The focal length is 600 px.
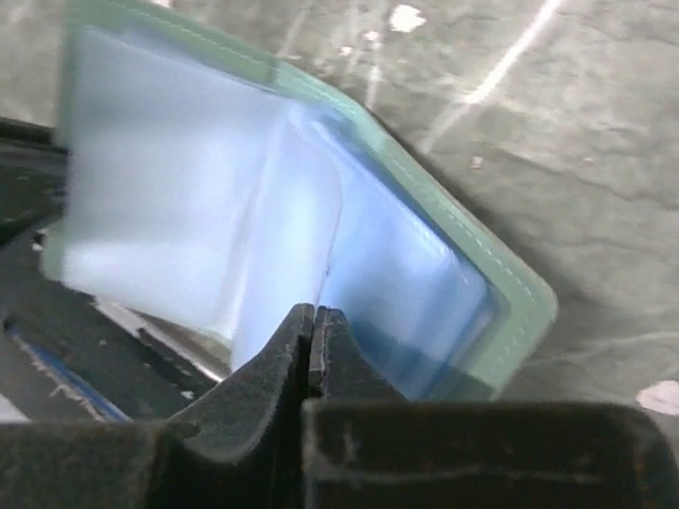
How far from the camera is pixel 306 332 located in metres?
0.13

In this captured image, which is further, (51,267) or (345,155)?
(51,267)

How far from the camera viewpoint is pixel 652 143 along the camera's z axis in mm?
121

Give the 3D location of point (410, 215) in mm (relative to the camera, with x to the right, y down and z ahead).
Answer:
(16, -9, 139)

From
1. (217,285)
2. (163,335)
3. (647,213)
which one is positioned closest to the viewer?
(647,213)

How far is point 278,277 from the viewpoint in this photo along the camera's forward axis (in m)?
0.17

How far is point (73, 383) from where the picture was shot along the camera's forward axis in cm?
29.2

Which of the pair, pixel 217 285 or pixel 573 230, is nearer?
pixel 573 230

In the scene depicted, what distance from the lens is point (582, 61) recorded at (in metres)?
0.12

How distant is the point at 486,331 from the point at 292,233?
5.6 cm

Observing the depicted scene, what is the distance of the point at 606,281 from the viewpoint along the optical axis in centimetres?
13.5

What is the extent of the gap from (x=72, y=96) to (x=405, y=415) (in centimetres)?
15.8

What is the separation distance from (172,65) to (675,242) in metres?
0.13

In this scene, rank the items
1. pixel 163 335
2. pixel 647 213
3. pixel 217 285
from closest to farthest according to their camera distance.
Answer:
pixel 647 213, pixel 217 285, pixel 163 335

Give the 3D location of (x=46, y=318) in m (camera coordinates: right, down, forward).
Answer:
(-0.143, 0.031, 0.291)

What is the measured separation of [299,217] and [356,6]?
0.180ft

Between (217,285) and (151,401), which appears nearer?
(217,285)

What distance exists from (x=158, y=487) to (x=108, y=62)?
0.14 m

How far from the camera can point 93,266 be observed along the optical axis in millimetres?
190

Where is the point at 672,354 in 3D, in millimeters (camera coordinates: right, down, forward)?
(74, 22, 132)

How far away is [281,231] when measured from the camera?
0.531 ft

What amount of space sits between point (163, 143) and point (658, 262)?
12.7 cm

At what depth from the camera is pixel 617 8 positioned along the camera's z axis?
4.60 inches
